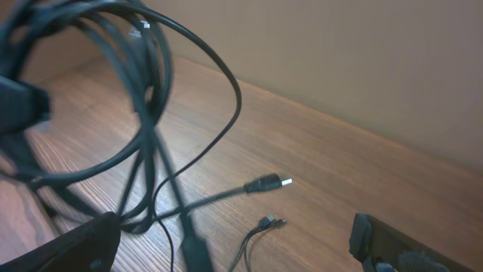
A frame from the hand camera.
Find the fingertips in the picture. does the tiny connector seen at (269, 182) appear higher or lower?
The tiny connector seen at (269, 182) is higher in the picture.
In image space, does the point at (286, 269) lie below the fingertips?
Yes.
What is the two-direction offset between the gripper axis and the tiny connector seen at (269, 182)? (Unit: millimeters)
Move the gripper 61 mm to the right and 237 mm down.
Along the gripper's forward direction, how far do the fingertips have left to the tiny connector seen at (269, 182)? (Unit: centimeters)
Looks like 36.3 cm.
